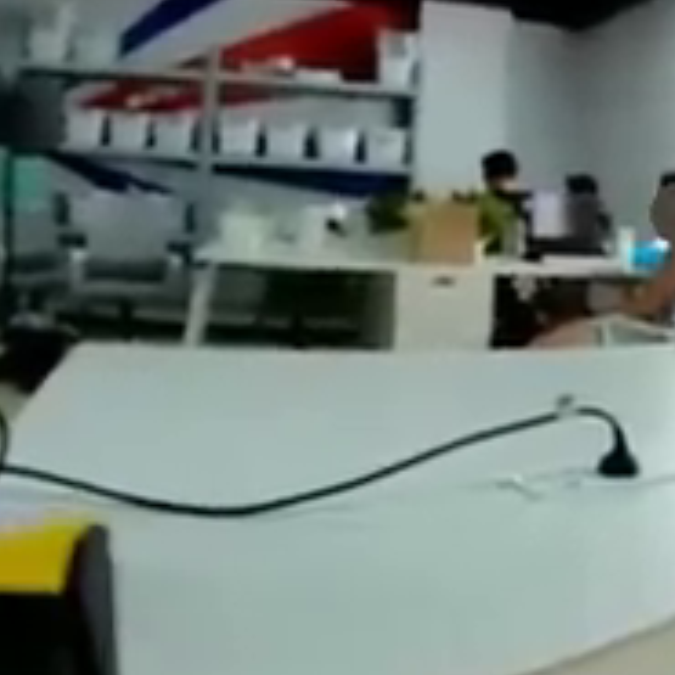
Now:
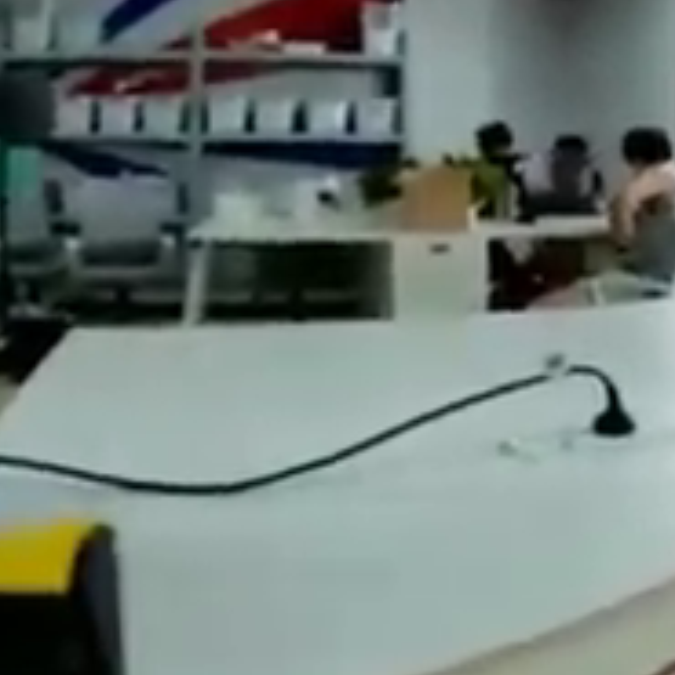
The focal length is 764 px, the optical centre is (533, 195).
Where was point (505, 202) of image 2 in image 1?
[512, 239]
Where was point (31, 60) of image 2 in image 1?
[45, 69]
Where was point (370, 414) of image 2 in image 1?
[377, 443]
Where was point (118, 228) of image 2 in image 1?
[124, 243]
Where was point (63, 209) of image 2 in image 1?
[69, 221]
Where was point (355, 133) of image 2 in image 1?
[365, 162]
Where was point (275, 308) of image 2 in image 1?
[277, 332]
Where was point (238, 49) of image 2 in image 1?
[253, 72]
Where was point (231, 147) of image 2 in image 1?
[241, 169]
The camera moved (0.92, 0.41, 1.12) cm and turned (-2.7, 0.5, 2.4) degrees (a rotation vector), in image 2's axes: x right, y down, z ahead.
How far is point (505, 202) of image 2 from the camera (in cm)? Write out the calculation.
Same point in image 1: (512, 239)
Lens distortion: small
With the camera's turn undone = (512, 239) rotated by (2.7, -0.5, -2.4) degrees = (506, 204)
Shift in y = 204 - 202 = 2 px, too small to triangulate
Depth ≈ 337.7 cm
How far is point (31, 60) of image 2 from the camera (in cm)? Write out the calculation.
Same point in image 1: (45, 69)
Lens distortion: too large to triangulate
Depth ≈ 415.6 cm
